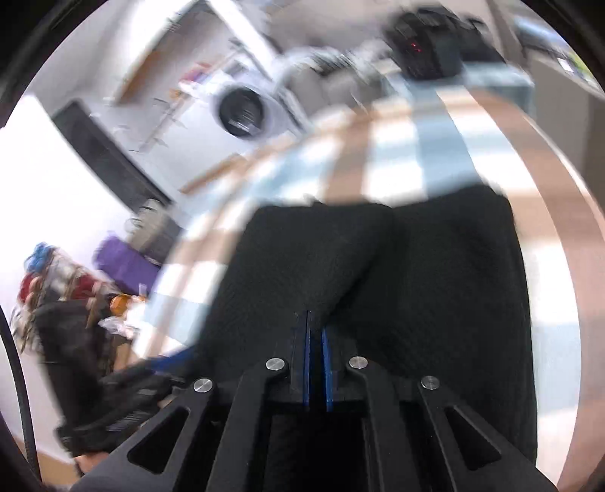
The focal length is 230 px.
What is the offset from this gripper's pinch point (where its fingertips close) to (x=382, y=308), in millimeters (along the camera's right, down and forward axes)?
(48, -4, 23)

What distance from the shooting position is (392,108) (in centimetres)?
35.4

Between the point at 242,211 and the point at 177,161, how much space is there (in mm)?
2735

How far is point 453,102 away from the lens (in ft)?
0.91

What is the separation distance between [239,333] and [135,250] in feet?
5.39

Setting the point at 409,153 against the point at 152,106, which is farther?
the point at 152,106

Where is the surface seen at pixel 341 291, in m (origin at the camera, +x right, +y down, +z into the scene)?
(0.023, 0.022, 0.173)

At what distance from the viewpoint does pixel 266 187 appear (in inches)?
15.66

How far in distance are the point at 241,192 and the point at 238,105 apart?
5.786 feet

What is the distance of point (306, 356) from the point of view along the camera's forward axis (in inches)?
3.48

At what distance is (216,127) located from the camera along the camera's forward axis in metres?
1.87

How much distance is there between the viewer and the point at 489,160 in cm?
18.8

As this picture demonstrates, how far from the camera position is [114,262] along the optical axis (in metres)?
1.17

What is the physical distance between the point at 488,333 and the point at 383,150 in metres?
0.27

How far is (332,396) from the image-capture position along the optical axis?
0.07 metres

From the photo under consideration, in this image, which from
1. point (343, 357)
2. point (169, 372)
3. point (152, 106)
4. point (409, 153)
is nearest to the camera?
point (343, 357)

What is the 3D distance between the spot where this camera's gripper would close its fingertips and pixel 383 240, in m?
0.09

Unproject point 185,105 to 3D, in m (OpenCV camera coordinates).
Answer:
(-1.255, -1.557, 1.666)

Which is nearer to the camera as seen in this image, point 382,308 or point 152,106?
point 382,308

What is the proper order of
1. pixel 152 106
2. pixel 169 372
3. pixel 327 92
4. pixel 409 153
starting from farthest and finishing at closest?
pixel 152 106, pixel 327 92, pixel 409 153, pixel 169 372

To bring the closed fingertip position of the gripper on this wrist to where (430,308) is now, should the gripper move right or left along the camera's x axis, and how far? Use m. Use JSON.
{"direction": "right", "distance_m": 0.077}

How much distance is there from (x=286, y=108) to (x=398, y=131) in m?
1.71

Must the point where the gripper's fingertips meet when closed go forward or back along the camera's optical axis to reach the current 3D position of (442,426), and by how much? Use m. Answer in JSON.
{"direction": "back", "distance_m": 0.081}

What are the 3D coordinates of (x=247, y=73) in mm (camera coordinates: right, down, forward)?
(-514, -1521, 1365)

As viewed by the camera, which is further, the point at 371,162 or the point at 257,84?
the point at 257,84

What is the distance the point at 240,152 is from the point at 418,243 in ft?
7.77

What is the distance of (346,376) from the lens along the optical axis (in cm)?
7.8
